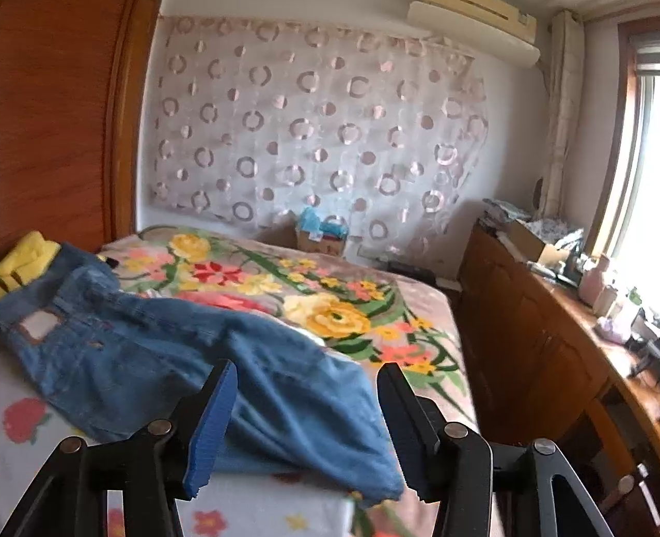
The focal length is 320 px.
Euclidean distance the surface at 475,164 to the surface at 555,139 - 0.595m
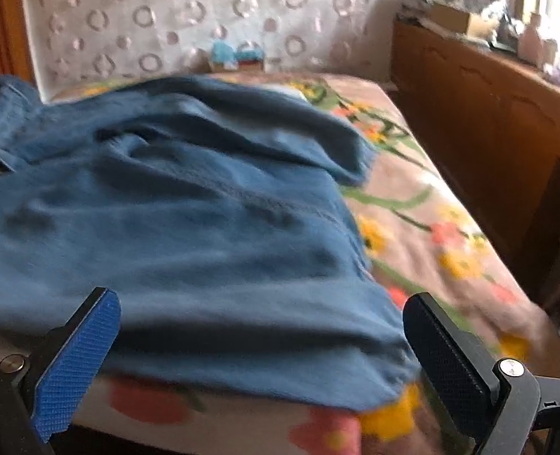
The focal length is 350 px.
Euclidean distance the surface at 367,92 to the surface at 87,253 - 1.329m
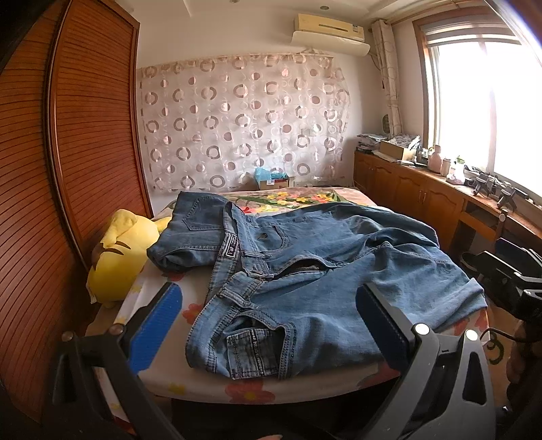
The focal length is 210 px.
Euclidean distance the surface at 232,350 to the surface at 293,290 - 0.125m
